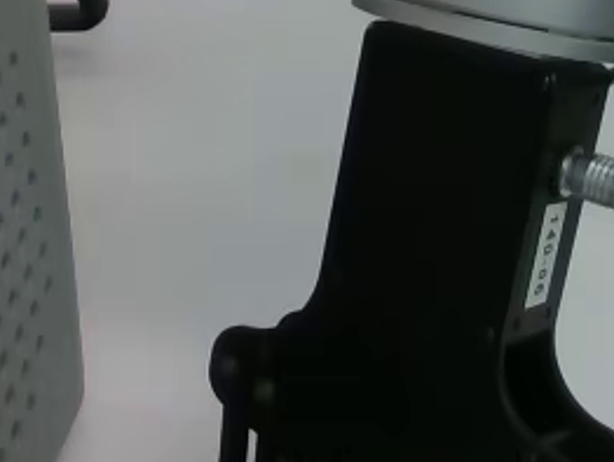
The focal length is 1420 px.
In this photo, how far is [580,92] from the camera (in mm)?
229

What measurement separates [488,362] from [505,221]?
0.081 feet

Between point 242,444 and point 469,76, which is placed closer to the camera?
point 469,76

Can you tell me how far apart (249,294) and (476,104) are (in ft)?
0.735

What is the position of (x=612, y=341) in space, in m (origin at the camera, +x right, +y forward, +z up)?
(0.090, 0.418, -0.033)

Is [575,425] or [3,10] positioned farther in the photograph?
[3,10]

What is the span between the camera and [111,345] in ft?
1.397

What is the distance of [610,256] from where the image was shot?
0.455 m

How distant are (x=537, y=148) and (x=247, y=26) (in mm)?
400

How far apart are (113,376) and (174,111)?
161mm

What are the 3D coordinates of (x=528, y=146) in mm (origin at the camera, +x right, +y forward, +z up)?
(36, 227, 14)

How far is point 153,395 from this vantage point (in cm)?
40.5

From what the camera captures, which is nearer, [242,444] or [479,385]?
[479,385]

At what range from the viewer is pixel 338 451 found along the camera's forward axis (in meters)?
0.260

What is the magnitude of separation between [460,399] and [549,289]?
0.081 ft

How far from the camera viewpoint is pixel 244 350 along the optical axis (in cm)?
27.1

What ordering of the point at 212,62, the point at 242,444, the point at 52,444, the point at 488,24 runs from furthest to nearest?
the point at 212,62 > the point at 52,444 > the point at 242,444 > the point at 488,24

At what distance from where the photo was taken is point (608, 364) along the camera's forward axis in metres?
0.408

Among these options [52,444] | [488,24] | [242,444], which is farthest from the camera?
[52,444]

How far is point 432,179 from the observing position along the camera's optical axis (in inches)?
9.34

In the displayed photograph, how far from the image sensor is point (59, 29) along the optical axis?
22.64 inches

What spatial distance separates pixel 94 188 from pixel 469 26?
29.3 centimetres

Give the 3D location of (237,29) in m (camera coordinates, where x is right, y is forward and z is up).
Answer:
(-0.030, 0.613, 0.086)
